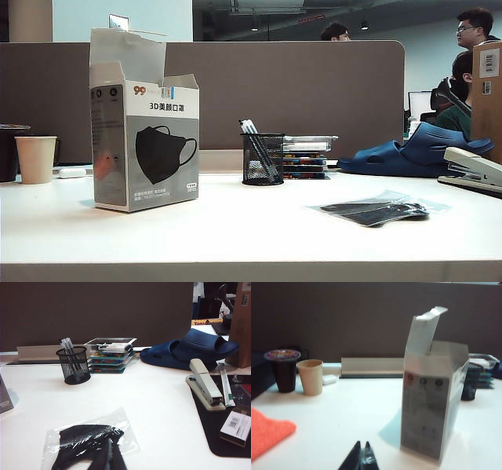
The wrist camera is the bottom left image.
Relative to the gripper, is the small box at [236, 427] on the left? Reply YES or NO.
NO
Forward distance along the approach axis, fingertips to the stapler at [205, 385]? No need to be exact.
26 cm
whats the distance to the mask at [79, 436] from the gripper fingers
No need to be exact.
27 cm
Is the gripper going to be short of the small box at [236, 427] even after moving 7 cm in the direction it points? Reply YES or NO.
YES
Sideways, where's the stapler at [205, 385] compared to the fingertips? No need to be exact.
17 cm to the right
